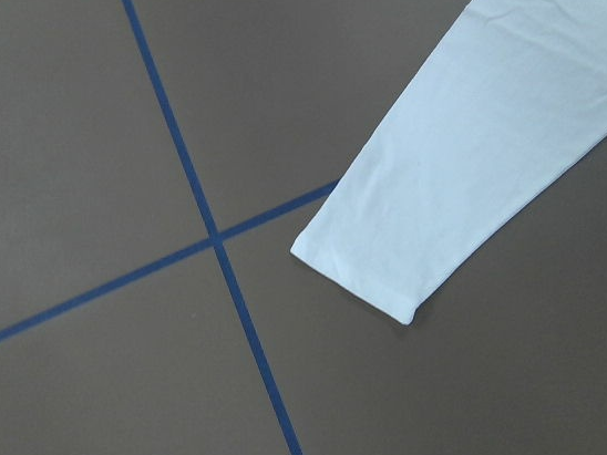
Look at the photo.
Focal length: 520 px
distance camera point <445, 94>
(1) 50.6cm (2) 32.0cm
(1)
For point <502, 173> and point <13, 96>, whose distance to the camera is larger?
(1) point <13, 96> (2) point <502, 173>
(1)
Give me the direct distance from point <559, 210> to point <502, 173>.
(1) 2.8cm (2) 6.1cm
(2)
